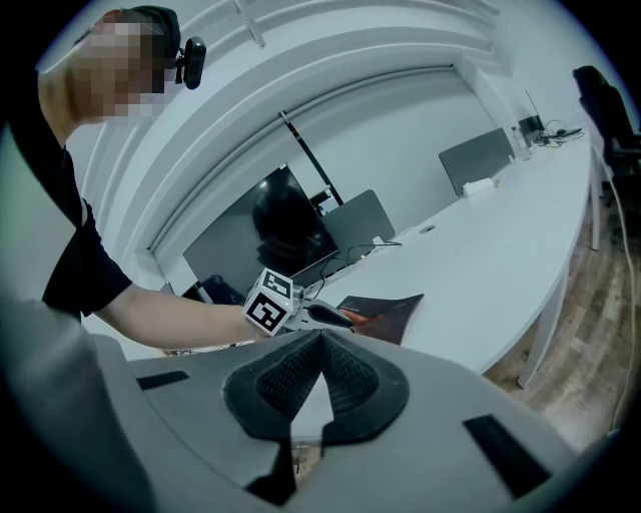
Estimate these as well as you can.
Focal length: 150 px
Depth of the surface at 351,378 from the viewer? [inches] 2.7 inches
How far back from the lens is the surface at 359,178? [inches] 34.4 inches
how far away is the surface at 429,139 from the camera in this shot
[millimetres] 775 millimetres
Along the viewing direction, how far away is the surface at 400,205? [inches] 34.9 inches
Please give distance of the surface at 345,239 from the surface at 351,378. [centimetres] 60.9 centimetres
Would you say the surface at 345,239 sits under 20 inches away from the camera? no
